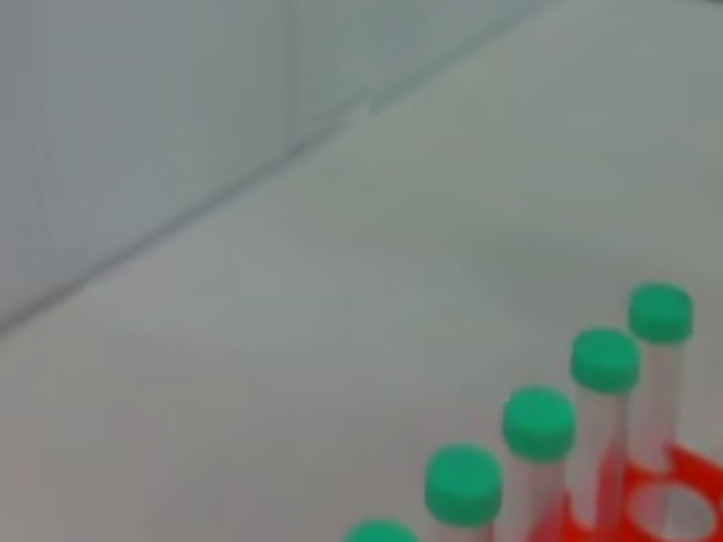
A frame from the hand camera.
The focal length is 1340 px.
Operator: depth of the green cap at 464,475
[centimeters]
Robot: 37.2 cm
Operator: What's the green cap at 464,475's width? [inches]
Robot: 0.8 in
